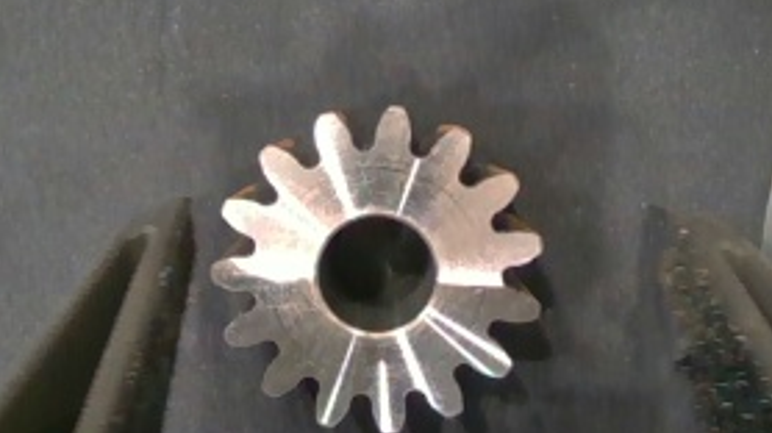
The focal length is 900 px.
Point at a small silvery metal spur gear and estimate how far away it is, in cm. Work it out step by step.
Position in the image: (392, 290)
Opposite edges: (358, 395), (405, 113)
Span in pixels = sqrt((405 - 358)^2 + (395 - 113)^2) = 286 px
Actual span ≈ 3.7 cm
Depth = focal length * actual span / span in pixels = 900 * 3.7 / 286 = 11.6 cm
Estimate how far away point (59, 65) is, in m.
0.136
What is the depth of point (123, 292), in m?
0.104
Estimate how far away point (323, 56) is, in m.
0.135
